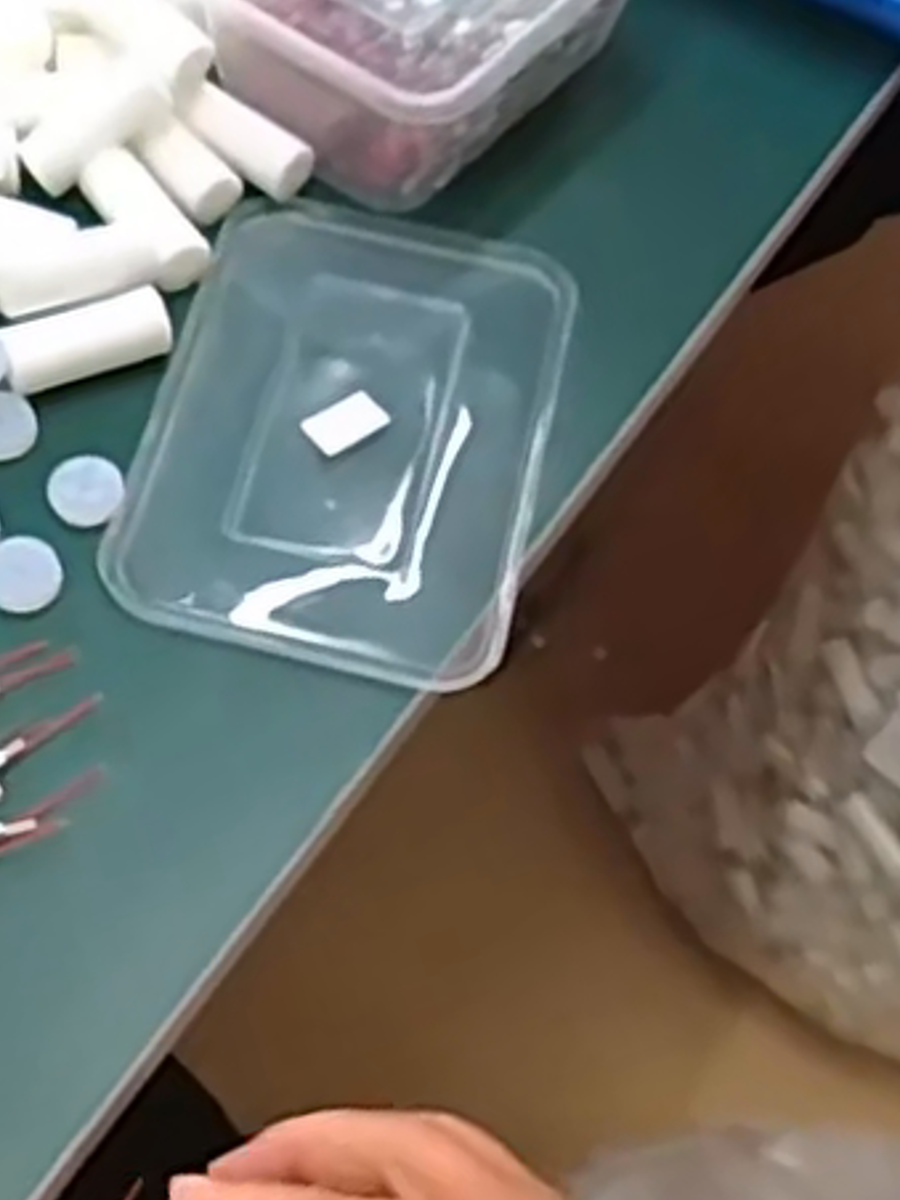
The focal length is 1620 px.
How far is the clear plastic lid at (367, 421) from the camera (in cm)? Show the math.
Opposite edges: (396, 221), (288, 660)
Real span ≈ 13.5 cm
Span in the image = sqrt((396 - 288)^2 + (660 - 221)^2) = 452 px
Distance from the camera = focal length * real span / span in the image = 1620 * 13.5 / 452 = 48.4 cm
